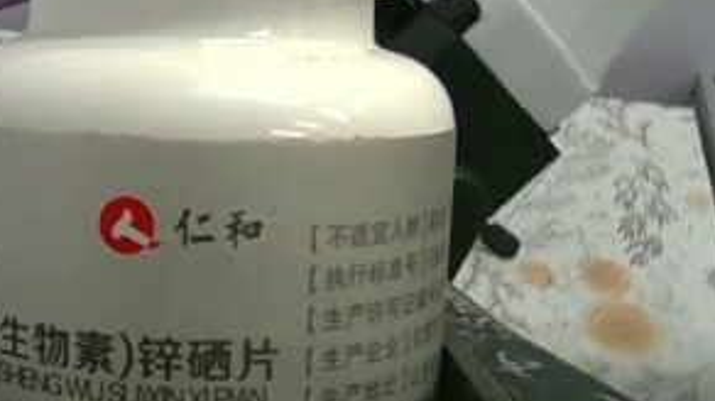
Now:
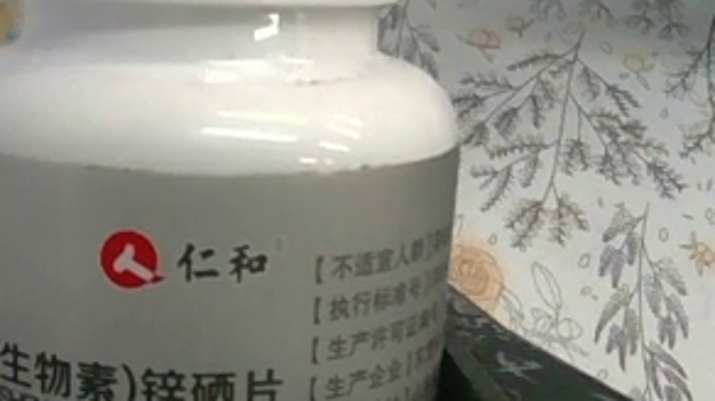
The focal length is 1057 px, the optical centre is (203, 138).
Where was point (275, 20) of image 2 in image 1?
moved
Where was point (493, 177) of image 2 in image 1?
out of view
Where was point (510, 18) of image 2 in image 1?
out of view
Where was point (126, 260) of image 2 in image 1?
moved
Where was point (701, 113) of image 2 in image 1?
out of view
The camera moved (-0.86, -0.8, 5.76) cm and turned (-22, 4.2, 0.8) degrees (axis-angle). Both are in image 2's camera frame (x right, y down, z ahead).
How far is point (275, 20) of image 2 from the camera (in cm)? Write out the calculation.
Match in image 1: it moved, so can't triangulate
Estimated depth ~ 8.9 cm
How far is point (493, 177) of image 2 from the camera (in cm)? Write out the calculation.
Match in image 1: out of view, so can't triangulate
Estimated depth ~ 44.0 cm
